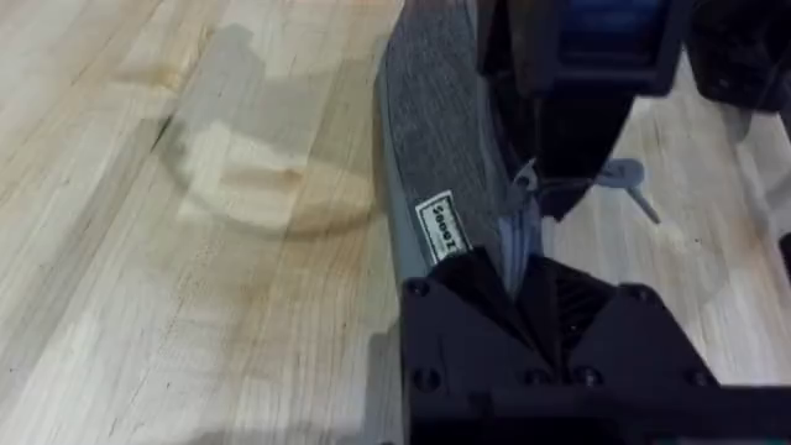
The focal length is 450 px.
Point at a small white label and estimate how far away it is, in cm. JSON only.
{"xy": [440, 223], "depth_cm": 21.9}
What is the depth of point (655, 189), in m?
0.311
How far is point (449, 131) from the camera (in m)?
0.223
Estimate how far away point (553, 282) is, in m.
0.166
